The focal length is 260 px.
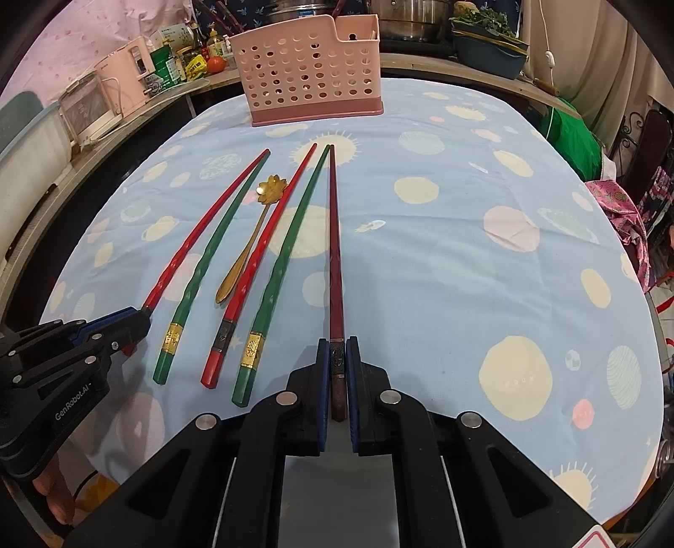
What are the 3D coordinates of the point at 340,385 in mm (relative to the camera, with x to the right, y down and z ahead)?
(1, 45, 109)

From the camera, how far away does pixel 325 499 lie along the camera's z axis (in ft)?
0.285

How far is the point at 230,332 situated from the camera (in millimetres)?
136

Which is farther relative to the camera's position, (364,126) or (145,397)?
(364,126)

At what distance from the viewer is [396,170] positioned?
205 mm

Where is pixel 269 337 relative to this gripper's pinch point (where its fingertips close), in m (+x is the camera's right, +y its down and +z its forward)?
(-0.038, -0.008, 0.006)

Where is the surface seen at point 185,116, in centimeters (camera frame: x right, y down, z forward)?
(-45.5, -49.4, 55.7)

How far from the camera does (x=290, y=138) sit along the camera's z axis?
263mm

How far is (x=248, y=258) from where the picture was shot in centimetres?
16.8

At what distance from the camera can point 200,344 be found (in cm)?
13.6

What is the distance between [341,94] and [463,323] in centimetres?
30.1

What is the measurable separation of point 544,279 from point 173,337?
24.3 cm

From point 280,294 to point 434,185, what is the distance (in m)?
0.146

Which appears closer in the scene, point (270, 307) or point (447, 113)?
point (270, 307)

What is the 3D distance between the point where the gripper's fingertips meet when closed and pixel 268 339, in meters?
0.039

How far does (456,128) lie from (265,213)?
24.8 cm

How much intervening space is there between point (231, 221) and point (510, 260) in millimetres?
207

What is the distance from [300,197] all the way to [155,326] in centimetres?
14.7

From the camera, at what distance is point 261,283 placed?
6.11 inches

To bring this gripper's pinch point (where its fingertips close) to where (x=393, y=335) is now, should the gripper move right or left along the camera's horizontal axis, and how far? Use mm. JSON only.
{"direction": "right", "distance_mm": 26}

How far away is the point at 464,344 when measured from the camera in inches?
4.75

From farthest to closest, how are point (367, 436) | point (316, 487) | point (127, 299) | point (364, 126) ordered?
point (364, 126) > point (127, 299) > point (316, 487) > point (367, 436)

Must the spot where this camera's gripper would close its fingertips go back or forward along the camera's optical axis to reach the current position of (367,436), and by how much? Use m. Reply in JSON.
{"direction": "back", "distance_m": 0.068}

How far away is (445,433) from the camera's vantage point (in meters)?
0.062

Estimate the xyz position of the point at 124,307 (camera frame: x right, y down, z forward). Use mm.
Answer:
(-173, 19, 157)

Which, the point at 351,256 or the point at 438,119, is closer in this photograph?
the point at 351,256

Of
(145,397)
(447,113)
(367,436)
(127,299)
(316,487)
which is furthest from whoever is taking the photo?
(447,113)
